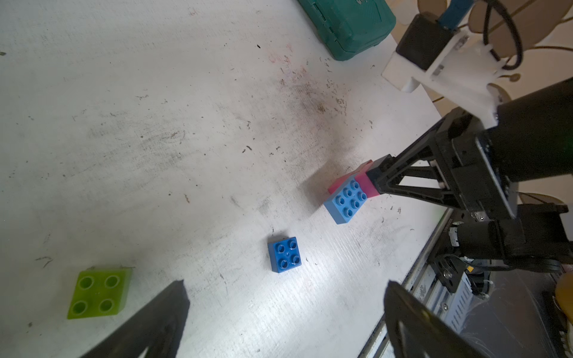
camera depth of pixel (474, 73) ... 0.15 metres
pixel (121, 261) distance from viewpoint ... 0.18 metres
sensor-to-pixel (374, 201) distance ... 0.34 metres
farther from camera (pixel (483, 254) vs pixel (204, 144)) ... pixel (483, 254)
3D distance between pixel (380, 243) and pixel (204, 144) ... 0.30 metres
